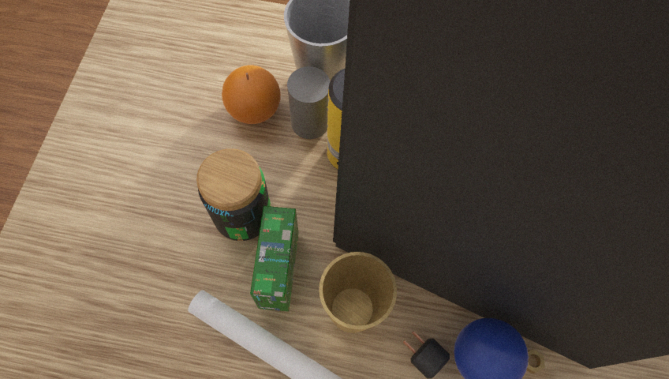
Say the depth of the cup at (357, 291).
~54.3 centimeters
Estimate the real-world distance between the box at (275, 259) and the cup at (357, 291).
~10.6 centimeters
How far back from the lens is the spot at pixel (352, 254)?
~46.8 centimeters
dist the charger at (428, 357) to the jar at (233, 193)?
~23.9 centimeters
